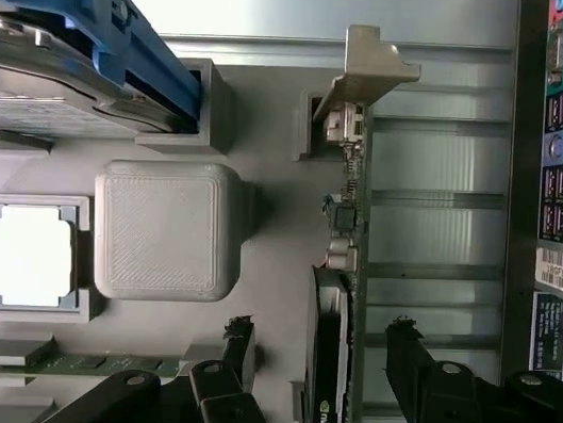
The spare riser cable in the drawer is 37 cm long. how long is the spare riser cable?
37 cm
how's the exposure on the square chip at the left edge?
Blown out to white.
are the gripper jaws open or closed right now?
The gripper jaws are open.
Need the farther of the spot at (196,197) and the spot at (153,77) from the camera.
spot at (153,77)
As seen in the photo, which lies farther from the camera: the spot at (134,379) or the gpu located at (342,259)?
gpu located at (342,259)
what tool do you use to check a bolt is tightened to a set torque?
A torque wrench.
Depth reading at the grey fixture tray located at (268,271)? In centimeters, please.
22.6
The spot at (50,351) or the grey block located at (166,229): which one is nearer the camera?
grey block located at (166,229)
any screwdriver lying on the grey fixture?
No, none visible.
